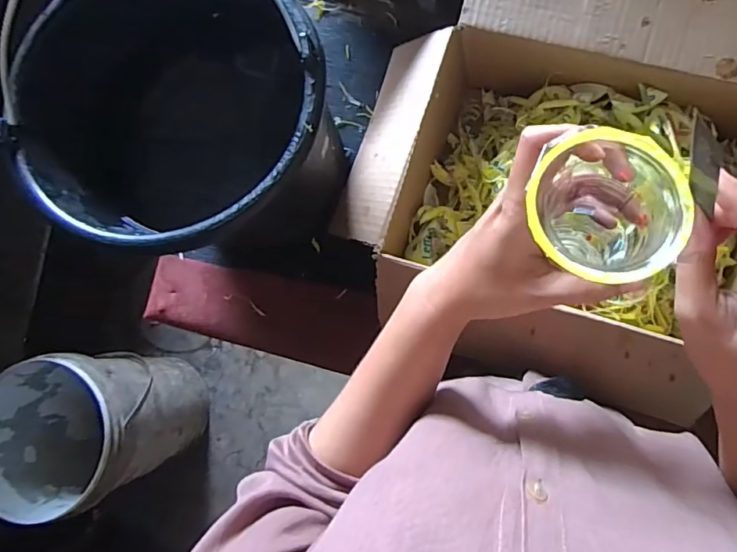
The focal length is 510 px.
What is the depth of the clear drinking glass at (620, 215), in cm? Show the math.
Opposite edges: (524, 205), (695, 205)
True span ≈ 9.3 cm
Span in the image = 695 - 524 = 171 px
Distance = focal length × true span / span in the image = 510 × 9.3 / 171 = 27.7 cm
